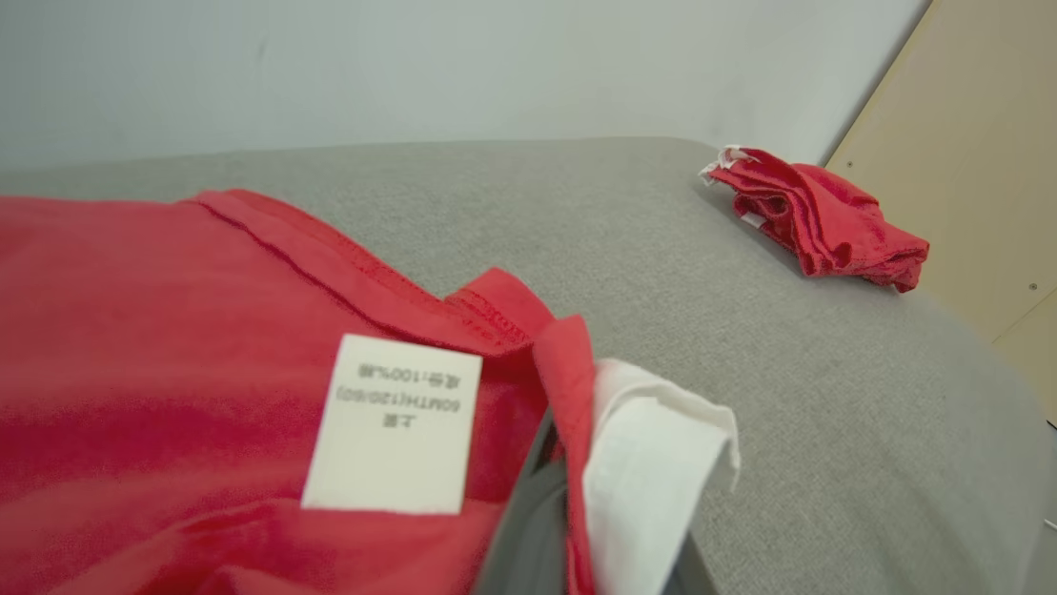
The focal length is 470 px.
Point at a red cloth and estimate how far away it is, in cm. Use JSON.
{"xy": [823, 217], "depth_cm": 33.9}
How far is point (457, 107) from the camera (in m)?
0.56
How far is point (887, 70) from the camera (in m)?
1.14
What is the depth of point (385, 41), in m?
0.47
